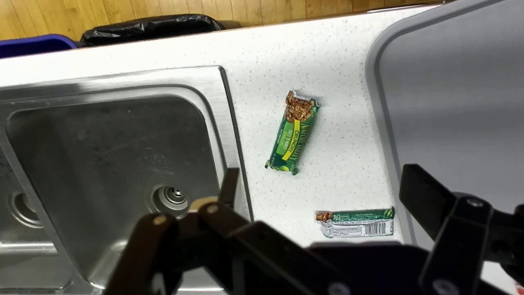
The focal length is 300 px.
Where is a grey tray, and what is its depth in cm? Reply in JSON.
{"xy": [446, 110], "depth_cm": 41.0}
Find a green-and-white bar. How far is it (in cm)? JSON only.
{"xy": [360, 223], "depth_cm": 48.7}
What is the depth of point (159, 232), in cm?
9.9
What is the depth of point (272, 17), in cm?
123.7
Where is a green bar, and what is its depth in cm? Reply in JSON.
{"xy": [292, 135], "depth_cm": 42.7}
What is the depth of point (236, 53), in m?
0.411
